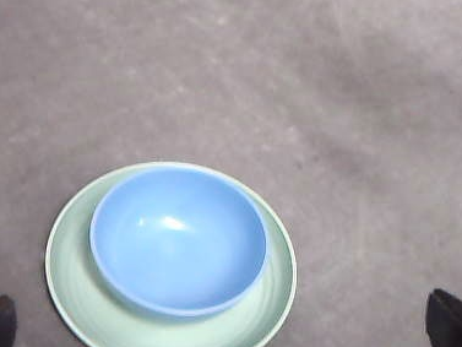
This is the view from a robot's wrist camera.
**In the image from the wrist camera, what shift lines the gripper up on the plate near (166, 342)? Round it. Answer in a sentence.**
To line the gripper up with the plate, it should move 4 centimeters left and 19 centimeters down.

**Do we move right or left to line up with the bowl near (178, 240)? Answer in a sentence.**
In this image, the bowl sits on the gripper's left.

**Along the approach direction, how far must the gripper still advance to reach the plate? Round it. Answer in a sentence.**
Along the gripper's pointing direction, the plate lies ahead of the fingertips by 24 centimeters.

